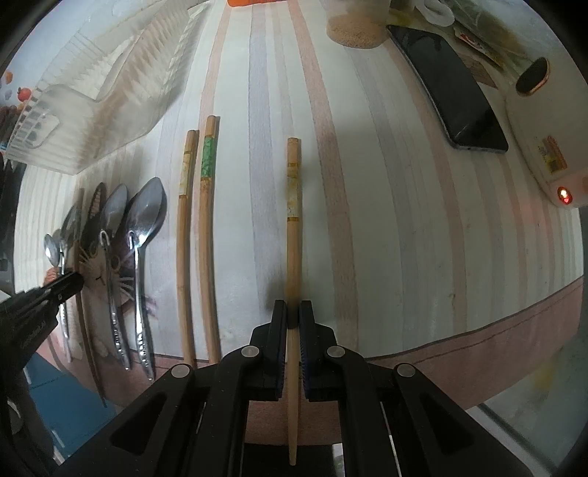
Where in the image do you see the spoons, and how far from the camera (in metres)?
(141, 228), 0.144 metres

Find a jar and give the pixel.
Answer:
(352, 26)

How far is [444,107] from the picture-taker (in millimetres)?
122

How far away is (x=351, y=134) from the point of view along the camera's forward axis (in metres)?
0.14

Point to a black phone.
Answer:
(456,87)

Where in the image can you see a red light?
(565, 196)

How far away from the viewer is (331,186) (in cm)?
13.5

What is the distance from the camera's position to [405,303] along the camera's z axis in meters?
0.13

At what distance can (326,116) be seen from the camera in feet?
0.45

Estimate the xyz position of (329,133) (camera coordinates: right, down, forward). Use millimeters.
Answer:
(25, -78, 137)

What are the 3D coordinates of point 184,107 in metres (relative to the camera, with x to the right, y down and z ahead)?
(-0.092, -0.121, 0.150)

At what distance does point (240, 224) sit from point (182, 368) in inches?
3.71

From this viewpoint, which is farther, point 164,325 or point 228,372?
point 164,325

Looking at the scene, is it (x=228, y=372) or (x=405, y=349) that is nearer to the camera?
(x=228, y=372)

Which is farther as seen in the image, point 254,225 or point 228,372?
point 254,225

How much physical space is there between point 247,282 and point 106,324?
15.1 centimetres

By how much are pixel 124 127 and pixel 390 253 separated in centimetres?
26.2

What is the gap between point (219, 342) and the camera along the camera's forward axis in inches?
5.33

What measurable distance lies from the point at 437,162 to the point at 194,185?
174 millimetres

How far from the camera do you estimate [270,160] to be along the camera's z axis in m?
0.14

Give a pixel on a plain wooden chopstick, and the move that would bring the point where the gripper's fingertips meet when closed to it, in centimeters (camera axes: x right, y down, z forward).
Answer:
(293, 205), offset (-0.1, -6.3, 0.7)

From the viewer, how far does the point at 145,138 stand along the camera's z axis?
15.2 centimetres
